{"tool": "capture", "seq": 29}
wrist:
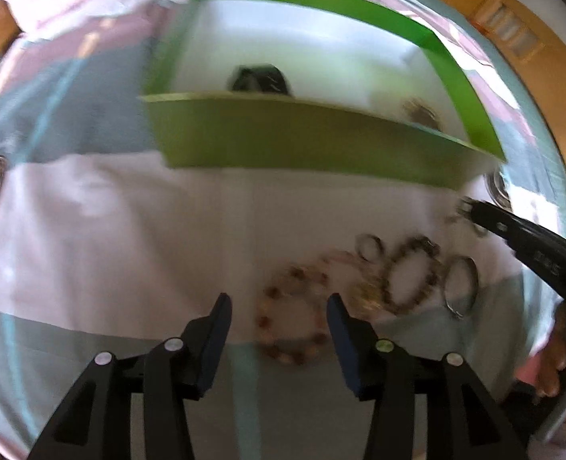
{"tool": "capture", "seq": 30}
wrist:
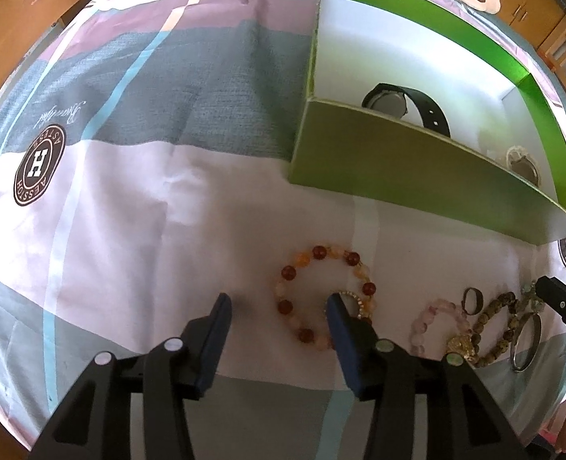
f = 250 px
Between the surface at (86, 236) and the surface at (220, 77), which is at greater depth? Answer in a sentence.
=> The surface at (220, 77) is more distant.
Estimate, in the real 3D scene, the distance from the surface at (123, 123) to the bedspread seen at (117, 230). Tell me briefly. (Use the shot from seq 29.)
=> About 9.0 cm.
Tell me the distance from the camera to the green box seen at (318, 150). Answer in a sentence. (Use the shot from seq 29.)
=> It's roughly 14.7 cm from the lens.
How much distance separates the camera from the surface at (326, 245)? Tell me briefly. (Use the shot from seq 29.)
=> 16.5 cm or so.
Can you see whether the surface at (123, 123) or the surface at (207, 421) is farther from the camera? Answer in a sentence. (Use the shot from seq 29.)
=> The surface at (123, 123) is farther.
